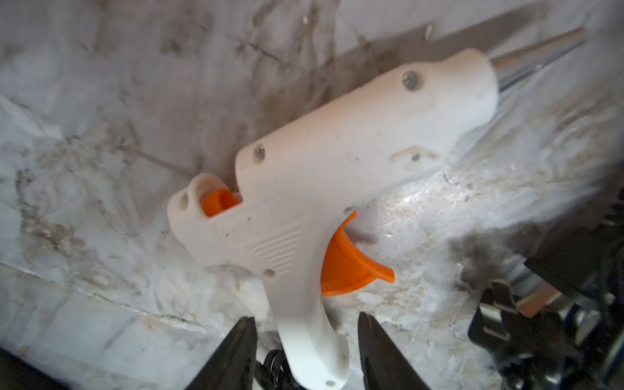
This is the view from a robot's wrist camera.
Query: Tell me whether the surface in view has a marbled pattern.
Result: Yes, it does.
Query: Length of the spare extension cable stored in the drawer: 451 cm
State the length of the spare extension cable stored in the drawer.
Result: 451 cm
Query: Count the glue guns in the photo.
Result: There is one glue gun.
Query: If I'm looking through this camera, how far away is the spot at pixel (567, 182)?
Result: 8.0 centimetres
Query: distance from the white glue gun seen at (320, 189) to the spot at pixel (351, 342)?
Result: 10.4 centimetres
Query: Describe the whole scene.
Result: A white glue gun with an orange trigger lies on a pale, marbled surface, with its metal tip pointing to the upper right. Two dark gripper fingers reach in from the bottom edge near its handle. Blurry black objects, one with a copper-coloured part, sit at the lower right.
